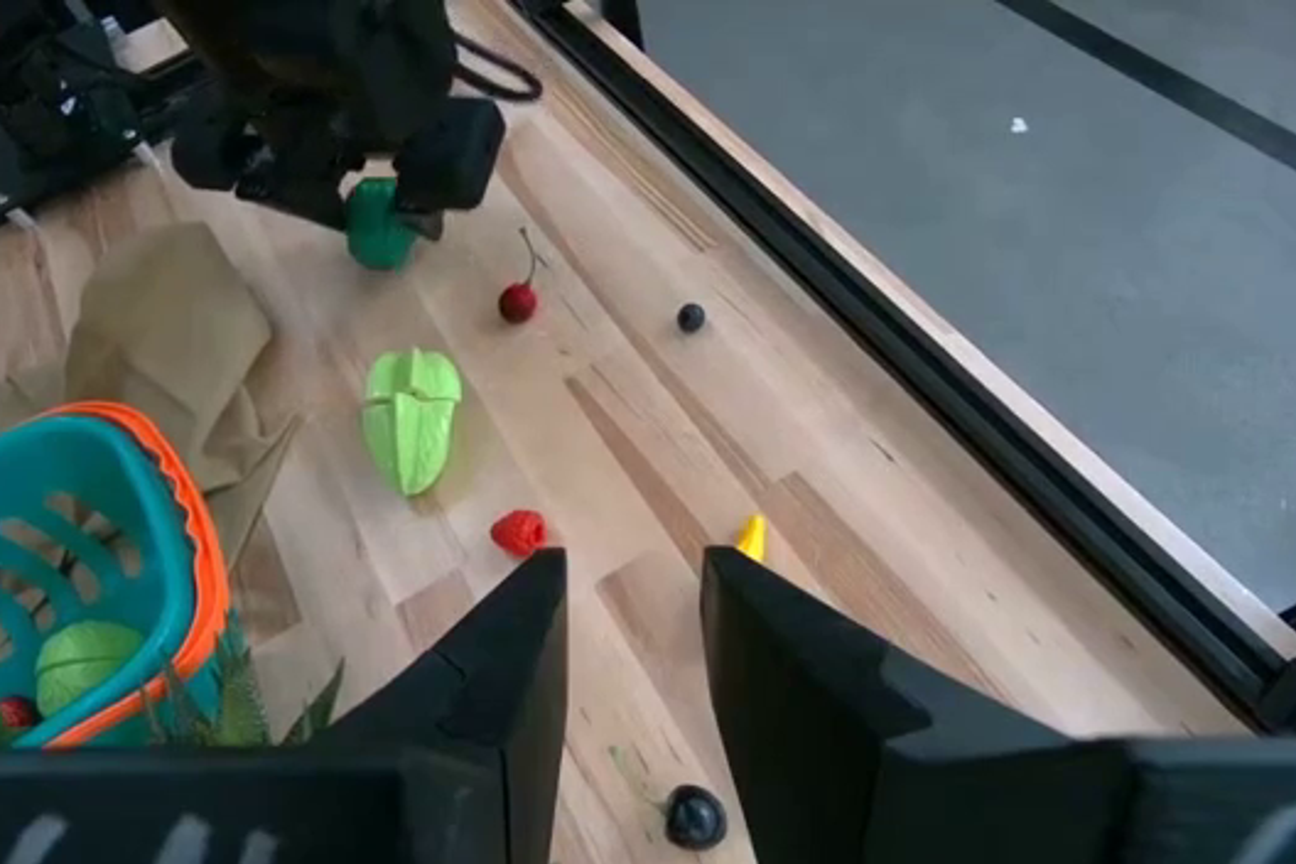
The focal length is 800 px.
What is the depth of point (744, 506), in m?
0.384
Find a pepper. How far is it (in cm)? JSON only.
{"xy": [376, 227], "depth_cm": 48.1}
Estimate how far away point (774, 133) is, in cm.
176.2
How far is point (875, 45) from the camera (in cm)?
183.6
